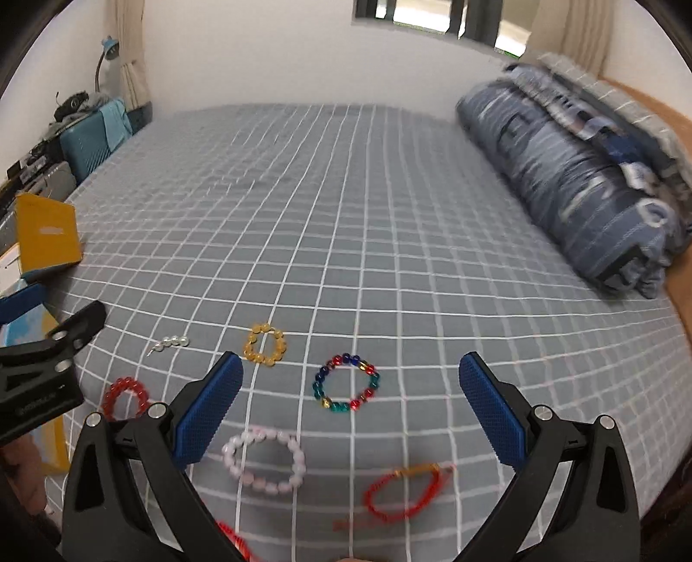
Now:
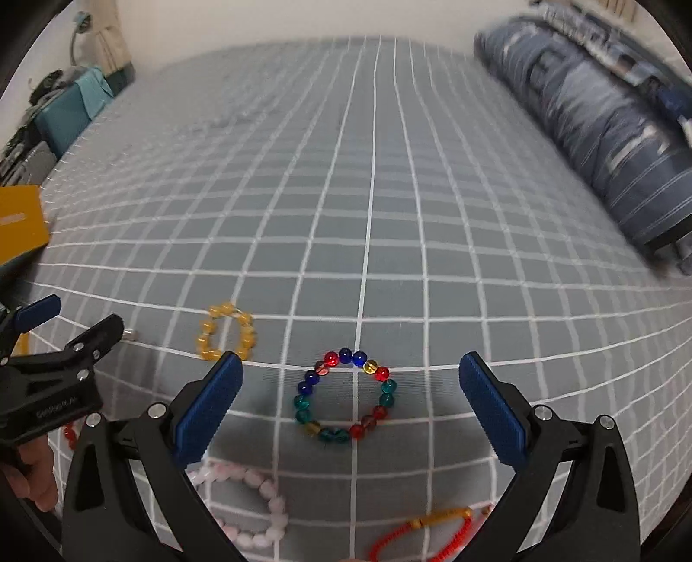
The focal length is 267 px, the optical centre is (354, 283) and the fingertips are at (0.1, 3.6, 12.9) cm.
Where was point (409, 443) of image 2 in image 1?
[390, 414]
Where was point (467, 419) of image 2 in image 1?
[429, 400]
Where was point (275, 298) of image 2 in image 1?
[299, 322]
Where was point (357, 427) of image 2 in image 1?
[354, 402]
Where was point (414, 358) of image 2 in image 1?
[391, 360]
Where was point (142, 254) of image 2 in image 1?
[188, 284]
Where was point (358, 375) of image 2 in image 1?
[354, 370]
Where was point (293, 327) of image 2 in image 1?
[311, 340]
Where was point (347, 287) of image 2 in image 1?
[347, 316]
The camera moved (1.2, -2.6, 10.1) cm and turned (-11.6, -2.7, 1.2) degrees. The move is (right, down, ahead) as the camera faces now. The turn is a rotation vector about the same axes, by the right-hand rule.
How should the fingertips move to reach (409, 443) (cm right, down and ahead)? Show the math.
In image 1: (390, 414)
Lens distortion: too large to triangulate
Depth ≈ 14.2 cm
Right of the camera ≈ 3.5 cm
Down from the camera ≈ 10.0 cm
Offset = (right, down, depth) − fingertips = (3.5, 10.0, 14.2) − (0.1, 3.6, 12.9) = (3.4, 6.4, 1.3) cm
Between the fingers? no
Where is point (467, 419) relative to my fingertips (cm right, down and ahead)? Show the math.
In image 1: (429, 400)
Lens distortion: too large to triangulate
Depth ≈ 14.9 cm
Right of the camera ≈ 7.5 cm
Down from the camera ≈ 9.1 cm
Offset = (right, down, depth) − fingertips = (7.5, 9.1, 14.9) − (0.1, 3.6, 12.9) = (7.4, 5.5, 2.0) cm
Between the fingers? no
